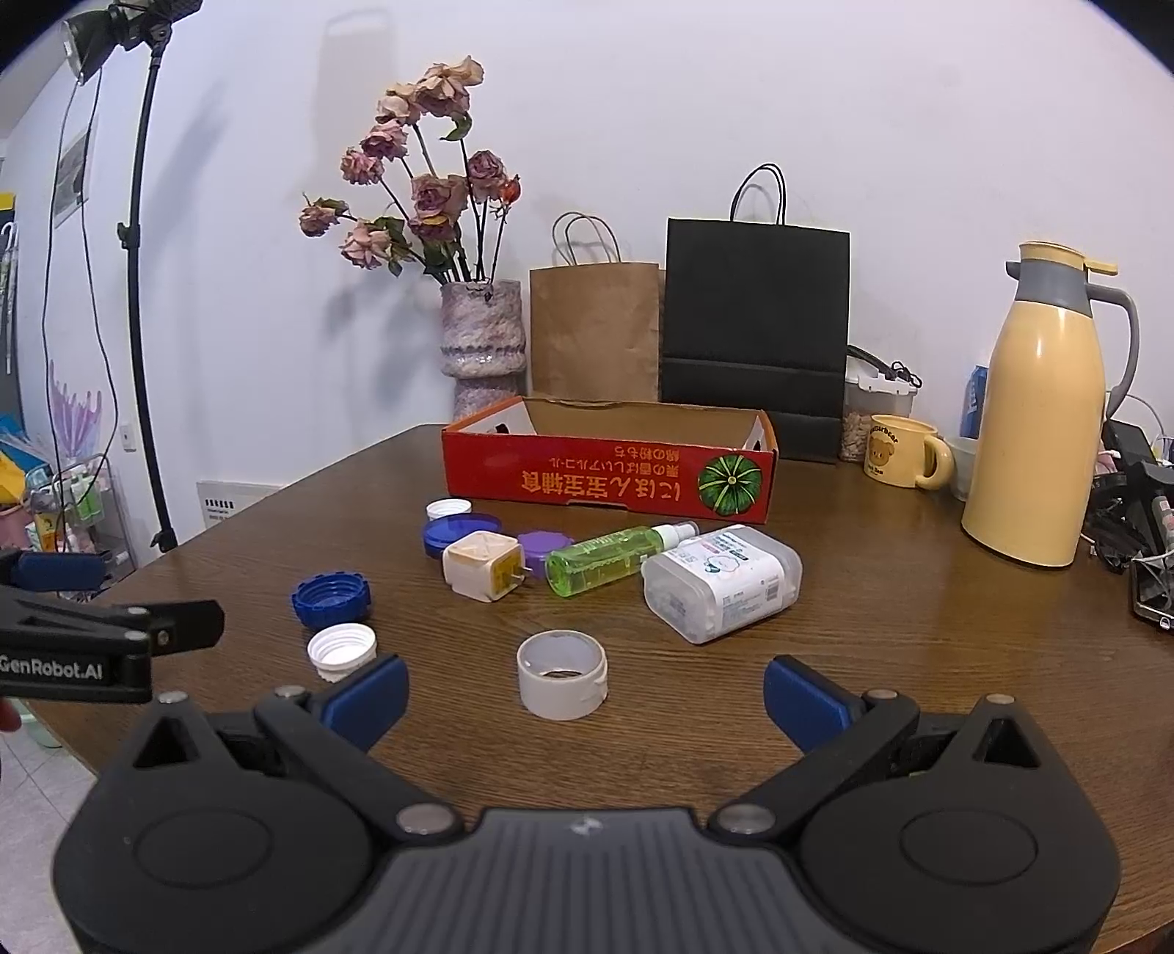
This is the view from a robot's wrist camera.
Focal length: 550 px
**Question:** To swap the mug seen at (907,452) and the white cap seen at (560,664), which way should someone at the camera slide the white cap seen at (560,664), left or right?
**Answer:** right

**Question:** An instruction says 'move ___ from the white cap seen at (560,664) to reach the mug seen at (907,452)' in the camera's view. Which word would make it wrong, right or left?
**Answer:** left

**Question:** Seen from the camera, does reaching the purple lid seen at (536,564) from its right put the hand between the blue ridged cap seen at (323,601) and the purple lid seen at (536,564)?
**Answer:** no

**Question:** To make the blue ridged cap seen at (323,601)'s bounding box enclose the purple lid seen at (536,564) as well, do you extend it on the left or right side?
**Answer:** right

